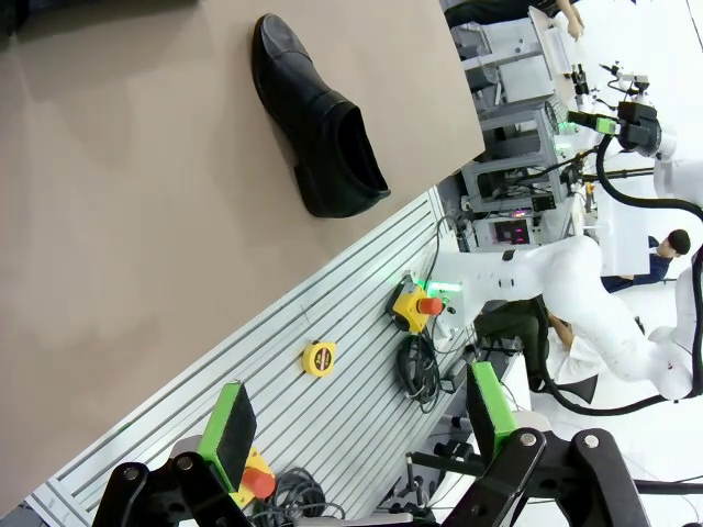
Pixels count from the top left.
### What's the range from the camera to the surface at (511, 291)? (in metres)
Roughly 0.834 metres.

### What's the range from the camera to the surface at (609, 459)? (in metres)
Roughly 0.079 metres.

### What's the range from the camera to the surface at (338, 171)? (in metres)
Roughly 0.432 metres.

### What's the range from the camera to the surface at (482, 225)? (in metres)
Roughly 2.930 metres.

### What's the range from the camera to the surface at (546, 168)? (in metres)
Roughly 2.517 metres.

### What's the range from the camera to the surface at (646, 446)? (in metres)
Roughly 2.202 metres.

